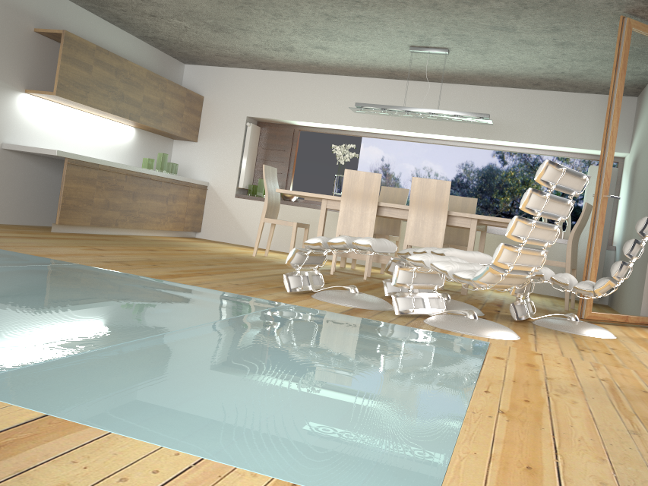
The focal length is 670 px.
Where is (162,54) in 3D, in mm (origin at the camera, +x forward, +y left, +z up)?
(8967, 2185, 2561)

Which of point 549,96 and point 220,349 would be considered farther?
point 549,96

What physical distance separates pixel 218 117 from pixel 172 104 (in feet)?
2.91

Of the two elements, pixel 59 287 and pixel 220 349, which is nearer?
pixel 220 349

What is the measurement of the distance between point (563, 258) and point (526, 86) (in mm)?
2110

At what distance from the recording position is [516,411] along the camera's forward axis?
2.12 m

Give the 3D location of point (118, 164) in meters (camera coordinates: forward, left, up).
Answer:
(7.28, 2.25, 0.86)

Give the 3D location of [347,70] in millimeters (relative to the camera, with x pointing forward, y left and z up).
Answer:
(8550, -301, 2211)

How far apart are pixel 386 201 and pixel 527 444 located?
6.39m

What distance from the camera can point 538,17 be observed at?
5.67 m

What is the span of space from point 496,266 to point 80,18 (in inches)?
225

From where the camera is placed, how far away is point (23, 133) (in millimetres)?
6720

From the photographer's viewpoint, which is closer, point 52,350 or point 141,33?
point 52,350

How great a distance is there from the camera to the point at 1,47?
20.5 feet

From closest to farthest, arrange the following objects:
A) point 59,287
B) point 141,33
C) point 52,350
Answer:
point 52,350, point 59,287, point 141,33

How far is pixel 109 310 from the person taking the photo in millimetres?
2788

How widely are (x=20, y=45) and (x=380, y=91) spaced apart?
4383mm

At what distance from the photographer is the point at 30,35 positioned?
21.6 ft

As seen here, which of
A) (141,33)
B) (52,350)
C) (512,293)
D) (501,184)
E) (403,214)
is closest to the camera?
(52,350)

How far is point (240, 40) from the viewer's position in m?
7.78

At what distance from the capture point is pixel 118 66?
7.43 metres

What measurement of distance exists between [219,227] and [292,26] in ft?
11.2

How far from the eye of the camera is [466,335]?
3670 millimetres
